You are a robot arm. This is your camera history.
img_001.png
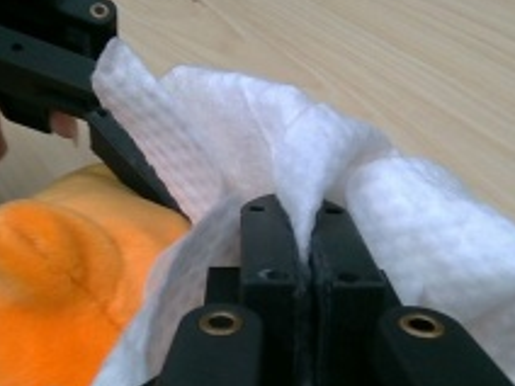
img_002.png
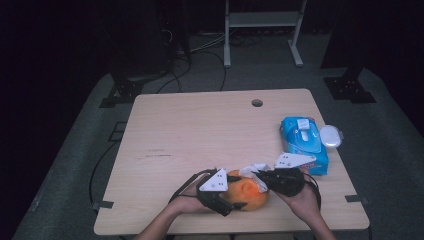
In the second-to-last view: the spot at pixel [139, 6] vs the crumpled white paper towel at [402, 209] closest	the crumpled white paper towel at [402, 209]
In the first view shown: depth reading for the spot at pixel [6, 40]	14.0 cm
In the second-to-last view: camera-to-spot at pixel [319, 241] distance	8.8 cm
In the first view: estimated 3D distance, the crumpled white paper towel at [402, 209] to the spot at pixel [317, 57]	23.9 cm
